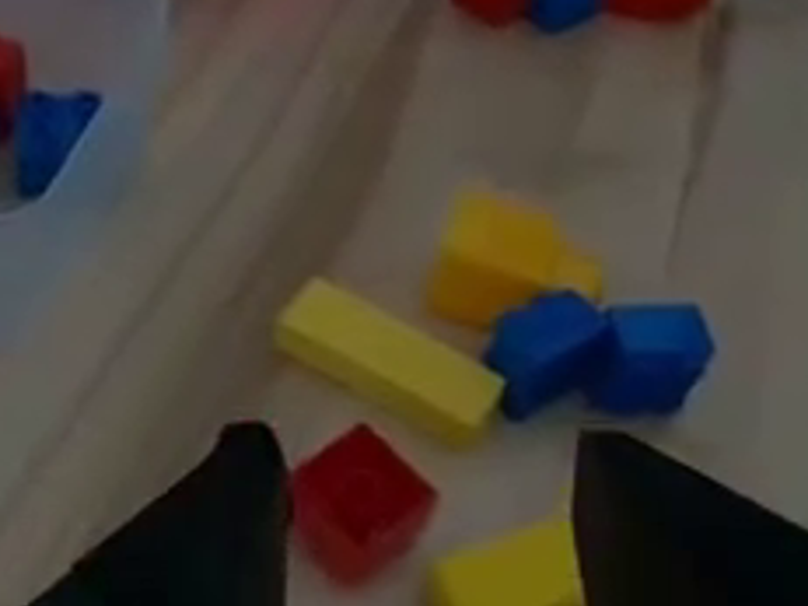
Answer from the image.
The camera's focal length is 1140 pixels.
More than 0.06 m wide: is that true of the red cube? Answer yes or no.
No
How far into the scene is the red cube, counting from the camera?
0.31 m
